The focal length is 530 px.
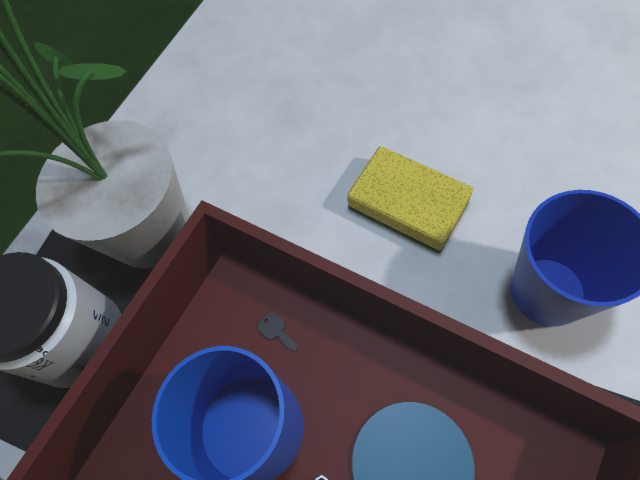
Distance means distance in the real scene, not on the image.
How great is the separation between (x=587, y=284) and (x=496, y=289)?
2.93 inches

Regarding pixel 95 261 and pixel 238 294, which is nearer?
pixel 238 294

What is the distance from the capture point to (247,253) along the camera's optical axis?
1.591 feet

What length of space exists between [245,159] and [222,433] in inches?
10.68

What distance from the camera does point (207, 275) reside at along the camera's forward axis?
0.496m

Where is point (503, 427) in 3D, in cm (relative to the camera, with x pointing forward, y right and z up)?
(41.9, 14.6, -14.9)

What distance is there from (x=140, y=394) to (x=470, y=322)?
0.293 m

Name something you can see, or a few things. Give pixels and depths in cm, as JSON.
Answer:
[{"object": "cup", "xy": [577, 258], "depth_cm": 45.2}, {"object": "sponge", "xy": [409, 198], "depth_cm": 48.4}]

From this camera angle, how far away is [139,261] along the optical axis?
48.1cm

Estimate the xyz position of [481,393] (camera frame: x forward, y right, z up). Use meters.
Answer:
(0.431, 0.132, -0.126)

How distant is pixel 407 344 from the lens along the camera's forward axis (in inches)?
17.82

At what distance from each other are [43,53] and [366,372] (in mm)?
350

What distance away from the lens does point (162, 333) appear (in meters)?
0.463

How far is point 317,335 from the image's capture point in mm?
463

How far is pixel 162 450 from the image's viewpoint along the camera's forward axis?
0.333 metres

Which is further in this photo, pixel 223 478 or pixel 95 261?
pixel 95 261

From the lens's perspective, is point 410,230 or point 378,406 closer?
point 378,406

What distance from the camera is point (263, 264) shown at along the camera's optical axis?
0.490 metres
